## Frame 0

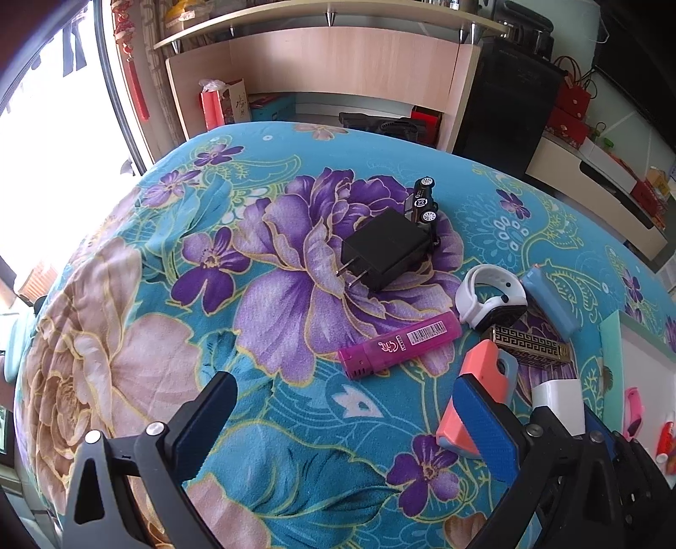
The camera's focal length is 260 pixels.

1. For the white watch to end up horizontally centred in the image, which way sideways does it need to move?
left
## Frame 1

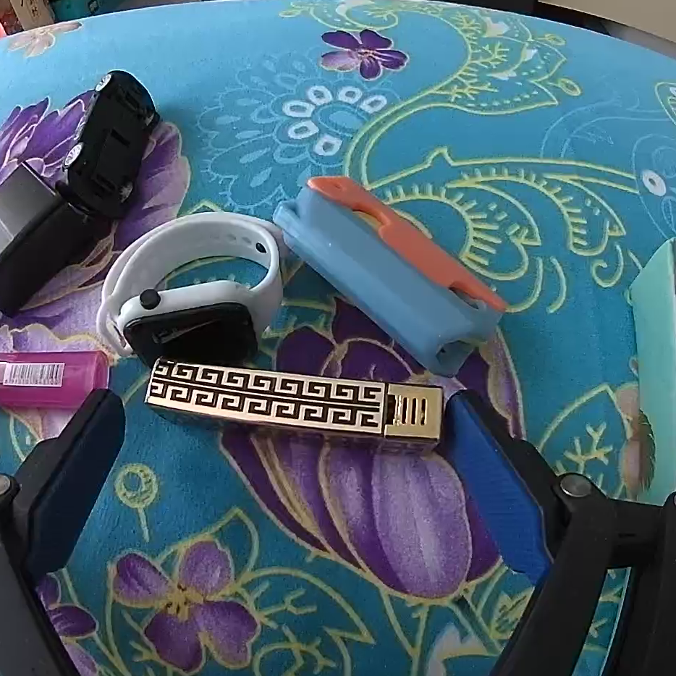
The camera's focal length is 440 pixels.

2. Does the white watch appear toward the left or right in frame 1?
left
